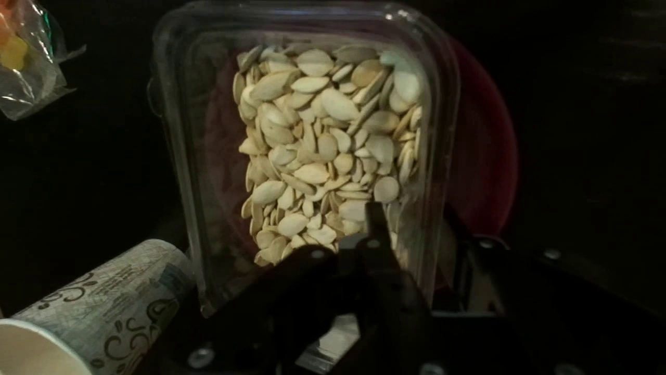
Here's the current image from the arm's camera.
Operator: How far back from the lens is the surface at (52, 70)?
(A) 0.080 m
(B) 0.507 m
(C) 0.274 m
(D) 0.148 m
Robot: (C)
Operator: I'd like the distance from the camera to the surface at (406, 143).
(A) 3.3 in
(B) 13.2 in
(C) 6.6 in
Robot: (C)
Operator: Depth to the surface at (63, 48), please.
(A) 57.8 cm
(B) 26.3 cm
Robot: (B)
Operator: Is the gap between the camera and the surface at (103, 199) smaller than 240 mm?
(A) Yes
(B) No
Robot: (B)
